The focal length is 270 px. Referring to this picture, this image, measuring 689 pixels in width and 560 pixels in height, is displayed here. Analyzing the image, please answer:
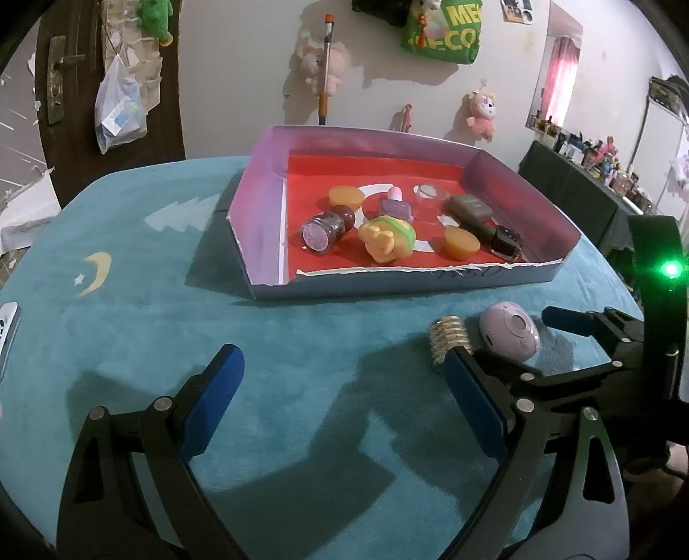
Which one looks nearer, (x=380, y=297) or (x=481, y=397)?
(x=481, y=397)

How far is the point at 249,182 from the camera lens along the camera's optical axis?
185 mm

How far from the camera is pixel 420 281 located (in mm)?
179

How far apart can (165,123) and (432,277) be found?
4.106 ft

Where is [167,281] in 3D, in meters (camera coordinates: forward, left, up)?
(0.185, 0.144, -0.005)

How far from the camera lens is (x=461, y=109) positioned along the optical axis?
3.298ft

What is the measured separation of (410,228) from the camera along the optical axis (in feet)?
0.686

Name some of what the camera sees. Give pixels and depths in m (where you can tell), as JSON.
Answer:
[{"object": "cardboard tray", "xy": [517, 276], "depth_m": 0.203}, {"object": "teal cloth", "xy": [171, 327], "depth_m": 0.157}, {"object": "clear round lid", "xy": [425, 192]}, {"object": "purple bottle", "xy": [397, 209], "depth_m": 0.254}, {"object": "grey case", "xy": [470, 205], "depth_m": 0.285}, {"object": "dark smartwatch", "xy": [507, 241], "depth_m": 0.240}]

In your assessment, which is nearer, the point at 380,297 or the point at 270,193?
the point at 380,297

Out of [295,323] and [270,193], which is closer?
[295,323]

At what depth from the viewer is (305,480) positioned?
104 mm

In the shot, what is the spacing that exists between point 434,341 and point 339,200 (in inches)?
6.64

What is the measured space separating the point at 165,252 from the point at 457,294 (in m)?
0.265

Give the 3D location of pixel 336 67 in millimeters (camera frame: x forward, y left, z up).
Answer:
(816, 23, 815)

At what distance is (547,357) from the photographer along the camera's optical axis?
16.6 cm

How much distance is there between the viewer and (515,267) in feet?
0.608

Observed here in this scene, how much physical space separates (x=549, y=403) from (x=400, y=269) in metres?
0.117

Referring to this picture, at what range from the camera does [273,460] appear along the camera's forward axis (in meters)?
0.110
